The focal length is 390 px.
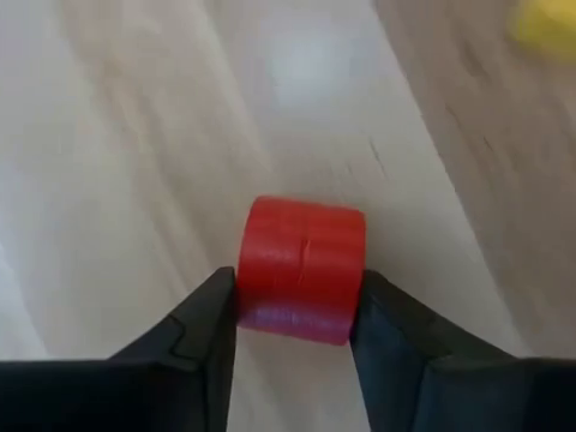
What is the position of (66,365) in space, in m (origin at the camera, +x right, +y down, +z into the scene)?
(-0.020, 0.013, 0.033)

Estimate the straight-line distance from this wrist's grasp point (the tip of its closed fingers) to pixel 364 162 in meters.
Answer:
0.040

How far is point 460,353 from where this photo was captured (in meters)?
0.064

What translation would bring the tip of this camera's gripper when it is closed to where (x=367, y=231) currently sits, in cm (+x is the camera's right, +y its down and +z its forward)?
(2.1, -1.6, 0.0)

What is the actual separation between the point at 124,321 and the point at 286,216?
2.39 inches

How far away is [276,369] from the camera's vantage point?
4.38 inches

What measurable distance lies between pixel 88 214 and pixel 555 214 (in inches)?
5.16

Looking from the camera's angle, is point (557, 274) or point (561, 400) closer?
point (561, 400)

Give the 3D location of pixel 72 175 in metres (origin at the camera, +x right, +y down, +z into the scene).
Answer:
(-0.066, -0.012, 0.114)

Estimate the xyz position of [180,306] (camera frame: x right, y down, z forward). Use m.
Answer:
(-0.022, 0.018, 0.077)

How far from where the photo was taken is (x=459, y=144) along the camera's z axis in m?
0.109

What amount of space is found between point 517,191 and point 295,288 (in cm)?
6.6

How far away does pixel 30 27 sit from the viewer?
114 mm

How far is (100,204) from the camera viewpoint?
0.113m

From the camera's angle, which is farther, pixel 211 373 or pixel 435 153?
pixel 435 153

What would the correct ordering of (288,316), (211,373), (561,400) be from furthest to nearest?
(288,316) → (211,373) → (561,400)

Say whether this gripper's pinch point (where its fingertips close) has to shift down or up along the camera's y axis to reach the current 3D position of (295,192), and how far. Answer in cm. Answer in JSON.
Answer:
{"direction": "up", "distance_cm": 2.7}

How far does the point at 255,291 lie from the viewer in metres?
0.091

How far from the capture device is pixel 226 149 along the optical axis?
11.2cm

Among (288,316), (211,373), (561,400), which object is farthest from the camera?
(288,316)

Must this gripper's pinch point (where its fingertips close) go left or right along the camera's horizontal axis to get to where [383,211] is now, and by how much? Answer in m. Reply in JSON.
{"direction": "right", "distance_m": 0.025}

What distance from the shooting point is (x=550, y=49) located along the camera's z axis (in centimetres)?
10.5

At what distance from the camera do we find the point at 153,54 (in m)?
0.113

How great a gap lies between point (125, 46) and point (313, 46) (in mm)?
56

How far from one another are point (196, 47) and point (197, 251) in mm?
60

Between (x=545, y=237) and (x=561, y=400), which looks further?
(x=545, y=237)

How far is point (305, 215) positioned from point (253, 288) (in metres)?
0.022
